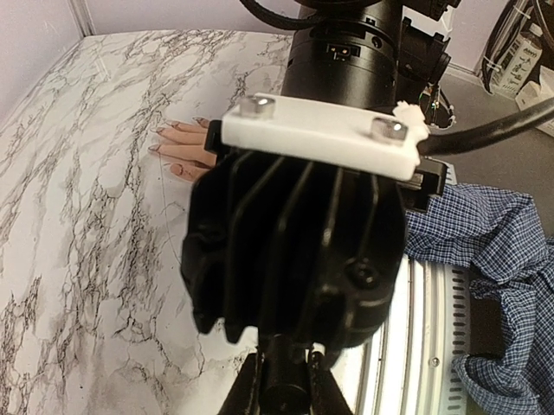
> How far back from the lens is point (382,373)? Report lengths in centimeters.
Approximately 25.2 centimeters.
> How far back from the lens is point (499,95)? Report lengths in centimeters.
Approximately 50.7 centimeters.
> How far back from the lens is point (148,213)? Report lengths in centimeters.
Approximately 31.9 centimeters.
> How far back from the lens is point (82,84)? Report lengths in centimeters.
Approximately 43.9 centimeters.
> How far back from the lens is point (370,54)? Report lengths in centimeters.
Approximately 11.1 centimeters.
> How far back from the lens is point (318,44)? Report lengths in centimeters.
Approximately 11.5 centimeters.
